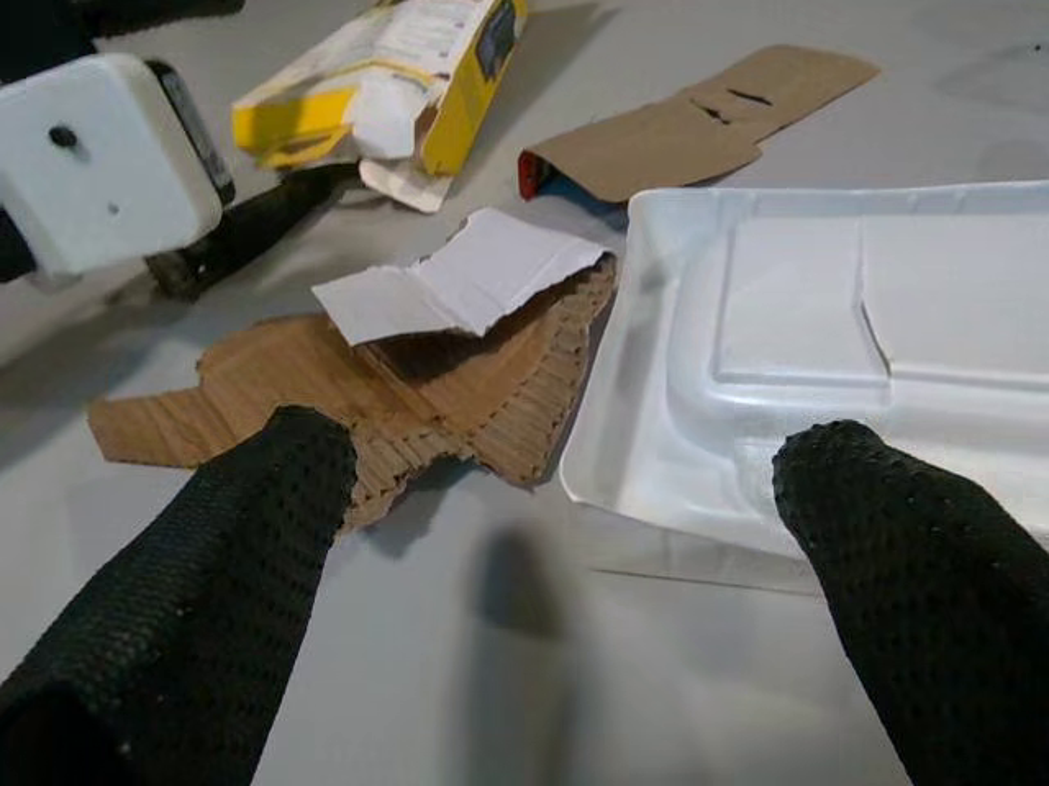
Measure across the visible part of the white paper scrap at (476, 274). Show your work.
Actual span ≈ 6.3 cm
Edges: (345, 336), (566, 233)
Span in the image = √((566 - 345)² + (336 - 233)²) = 244 px
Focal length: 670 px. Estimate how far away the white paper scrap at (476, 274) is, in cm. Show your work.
Depth = focal length · actual span / span in the image = 670 · 6.3 / 244 = 17.3 cm
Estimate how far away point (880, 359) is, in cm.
12.0
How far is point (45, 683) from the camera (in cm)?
5.0
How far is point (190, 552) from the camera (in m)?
0.062
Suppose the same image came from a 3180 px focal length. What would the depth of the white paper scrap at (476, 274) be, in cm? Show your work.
Depth = focal length · actual span / span in the image = 3180 · 6.3 / 244 = 82.1 cm
